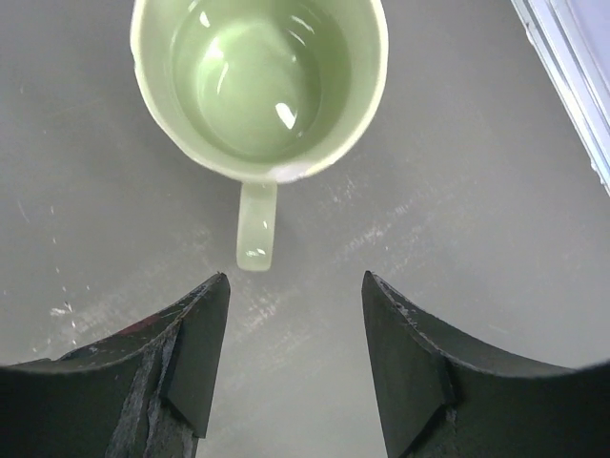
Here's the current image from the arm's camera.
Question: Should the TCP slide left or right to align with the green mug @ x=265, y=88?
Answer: left

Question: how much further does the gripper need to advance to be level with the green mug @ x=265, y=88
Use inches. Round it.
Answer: 5 in

